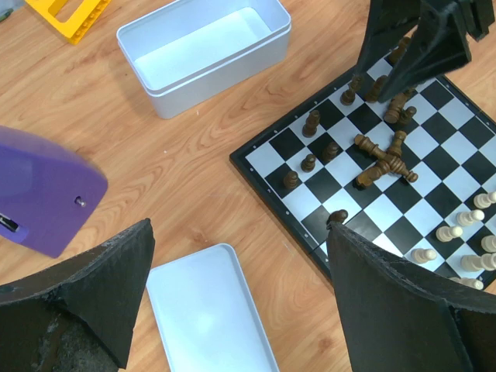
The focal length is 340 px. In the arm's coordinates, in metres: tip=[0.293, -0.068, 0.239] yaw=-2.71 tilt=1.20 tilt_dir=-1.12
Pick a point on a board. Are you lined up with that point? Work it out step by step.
Board: at (462, 153)
Spot straight below the gripper: (248, 269)
Gap right in the picture ~ 0.249 m
Gap up in the picture ~ 0.133 m
Picture right, in the arm's axes = (cos(yaw), sin(yaw)) = (cos(-2.71), sin(-2.71)) = (-0.908, -0.418)
Picture up, in the arm's axes = (-sin(yaw), cos(yaw)) = (0.418, -0.908)
Move = gap right * picture right + gap up * picture up = 0.249 * (-0.908, -0.418) + 0.133 * (0.418, -0.908) = (-0.170, -0.225) m
New position = tip + move = (0.293, -0.068) + (-0.170, -0.225) = (0.123, -0.293) m
Distance to move = sqrt((-0.170)**2 + (-0.225)**2) = 0.282 m
Lined up (within 0.02 m)? 0.282 >= 0.02, so no
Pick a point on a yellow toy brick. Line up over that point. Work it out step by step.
Yellow toy brick: at (74, 27)
Spot straight below the gripper: (248, 269)
Gap right in the picture ~ -0.231 m
Gap up in the picture ~ 0.307 m
Picture right, in the arm's axes = (cos(yaw), sin(yaw)) = (cos(-2.71), sin(-2.71)) = (-0.908, -0.418)
Picture up, in the arm's axes = (-sin(yaw), cos(yaw)) = (0.418, -0.908)
Move = gap right * picture right + gap up * picture up = -0.231 * (-0.908, -0.418) + 0.307 * (0.418, -0.908) = (0.338, -0.182) m
New position = tip + move = (0.293, -0.068) + (0.338, -0.182) = (0.631, -0.250) m
Distance to move = sqrt(0.338**2 + (-0.182)**2) = 0.384 m
Lined up before moving (within 0.02 m)? 0.384 >= 0.02, so no
